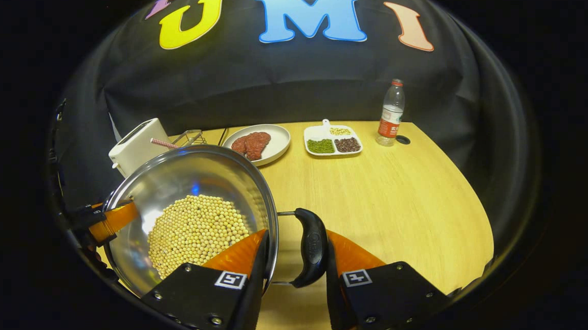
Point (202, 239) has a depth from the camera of 160 millimetres.
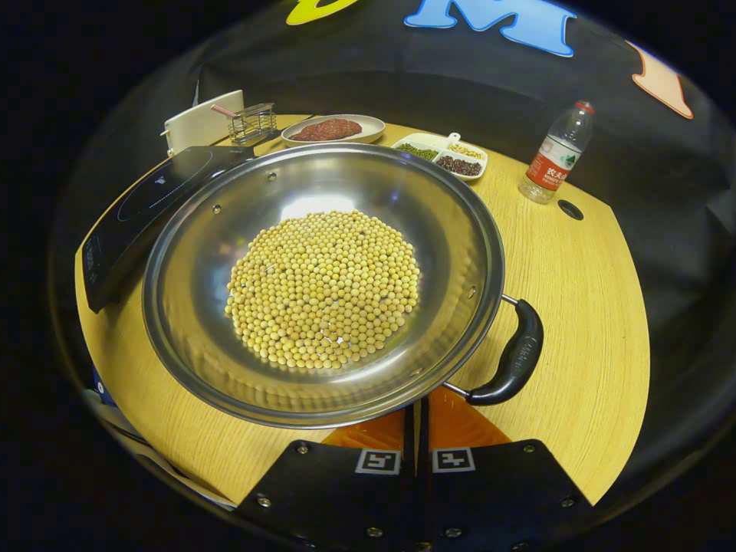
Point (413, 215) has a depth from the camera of 208 millimetres.
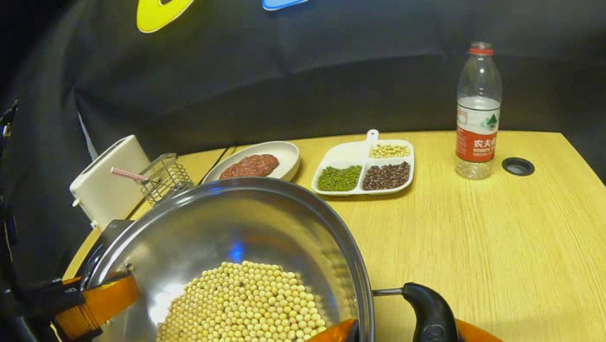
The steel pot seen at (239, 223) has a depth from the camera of 238 millimetres.
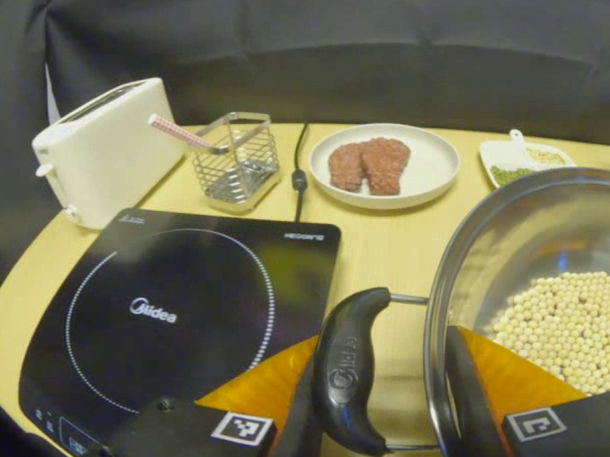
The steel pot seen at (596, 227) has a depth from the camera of 174 millimetres.
